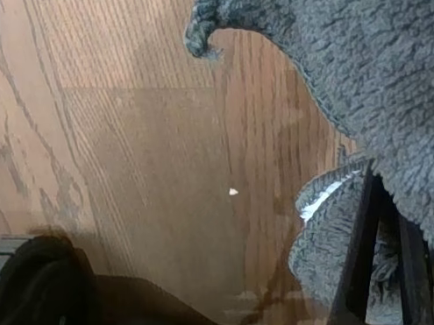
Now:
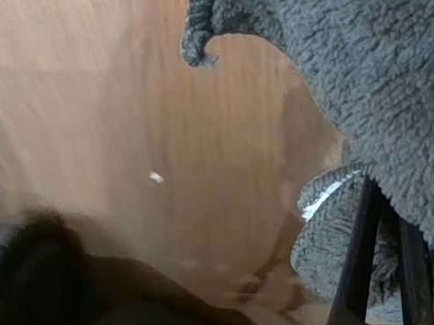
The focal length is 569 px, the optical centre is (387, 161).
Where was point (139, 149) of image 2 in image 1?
[218, 164]
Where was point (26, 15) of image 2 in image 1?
[111, 33]
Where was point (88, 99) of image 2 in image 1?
[169, 115]
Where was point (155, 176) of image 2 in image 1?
[233, 191]
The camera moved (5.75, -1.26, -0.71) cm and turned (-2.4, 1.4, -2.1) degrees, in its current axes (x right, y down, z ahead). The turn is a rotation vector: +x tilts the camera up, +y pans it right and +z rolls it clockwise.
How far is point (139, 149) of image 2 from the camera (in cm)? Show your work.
Match in image 1: (218, 164)
Lens distortion: small
With the camera's turn undone = (218, 164) rotated by (2.4, -1.4, 2.1) degrees = (203, 134)
Shift in x = 203 - 139 = 64 px
Pixels from centre = 203 - 387 = -184 px
Depth = (focal length * move right - pixels from centre * move ahead) / shift = (569 * 5.75 - (-184) * (-0.71)) / 64 = (3271.75 - 130.64) / 64 = 3141.11 / 64 = 49.1 cm
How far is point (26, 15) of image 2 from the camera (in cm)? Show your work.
Match in image 1: (111, 33)
Lens distortion: small
With the camera's turn undone = (111, 33) rotated by (2.4, -1.4, 2.1) degrees = (96, -5)
Shift in x = 96 - 26 = 70 px
Pixels from centre = 96 - 387 = -291 px
Depth = (focal length * move right - pixels from centre * move ahead) / shift = (569 * 5.75 - (-291) * (-0.71)) / 70 = (3271.75 - 206.61) / 70 = 3065.14 / 70 = 43.8 cm
